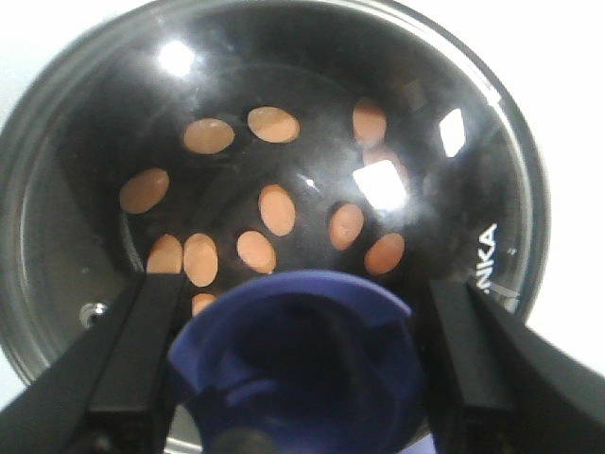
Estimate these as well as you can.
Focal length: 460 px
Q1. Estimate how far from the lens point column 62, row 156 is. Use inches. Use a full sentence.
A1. Along the camera's viewing axis, point column 62, row 156 is 6.5 inches out.

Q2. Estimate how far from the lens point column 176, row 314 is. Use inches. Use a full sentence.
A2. Along the camera's viewing axis, point column 176, row 314 is 3.8 inches out.

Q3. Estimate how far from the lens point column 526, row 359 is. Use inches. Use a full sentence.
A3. Along the camera's viewing axis, point column 526, row 359 is 3.2 inches out.

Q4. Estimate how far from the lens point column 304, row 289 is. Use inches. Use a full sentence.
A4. Along the camera's viewing axis, point column 304, row 289 is 3.8 inches out.

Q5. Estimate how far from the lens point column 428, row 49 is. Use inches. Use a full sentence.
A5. Along the camera's viewing axis, point column 428, row 49 is 7.0 inches out.

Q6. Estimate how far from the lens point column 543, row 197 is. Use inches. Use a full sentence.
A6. Along the camera's viewing axis, point column 543, row 197 is 7.4 inches out.

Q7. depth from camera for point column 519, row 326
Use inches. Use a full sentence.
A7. The camera sees point column 519, row 326 at a depth of 3.5 inches.

